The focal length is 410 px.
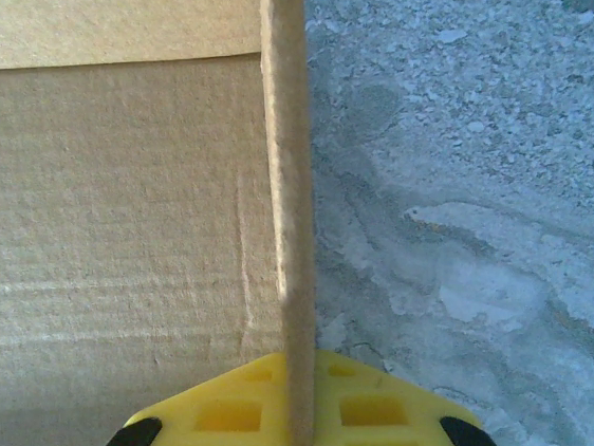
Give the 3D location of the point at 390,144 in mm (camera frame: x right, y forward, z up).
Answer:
(21, 91, 18)

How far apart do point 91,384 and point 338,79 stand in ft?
0.292

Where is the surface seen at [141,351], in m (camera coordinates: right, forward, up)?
(-0.035, 0.094, -0.029)

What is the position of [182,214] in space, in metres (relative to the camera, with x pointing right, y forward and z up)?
(-0.025, 0.090, 0.002)

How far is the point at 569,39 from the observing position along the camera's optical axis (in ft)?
0.293

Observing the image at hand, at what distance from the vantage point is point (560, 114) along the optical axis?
0.091 m

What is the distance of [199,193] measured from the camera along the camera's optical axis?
0.090 m

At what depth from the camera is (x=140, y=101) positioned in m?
0.088

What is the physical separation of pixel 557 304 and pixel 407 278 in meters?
0.036

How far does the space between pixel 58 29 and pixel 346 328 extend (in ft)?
0.294

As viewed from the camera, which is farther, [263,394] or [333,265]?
[333,265]

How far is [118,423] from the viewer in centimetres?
9.6

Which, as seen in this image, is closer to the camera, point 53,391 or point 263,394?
point 263,394

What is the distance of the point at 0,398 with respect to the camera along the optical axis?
3.76 inches

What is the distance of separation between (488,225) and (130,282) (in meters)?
0.082

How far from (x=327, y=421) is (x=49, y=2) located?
96 mm

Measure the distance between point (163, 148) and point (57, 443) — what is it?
0.074 meters

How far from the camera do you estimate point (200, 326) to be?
3.65 inches

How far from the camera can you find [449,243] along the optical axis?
0.308ft

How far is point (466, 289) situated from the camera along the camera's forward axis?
95 mm
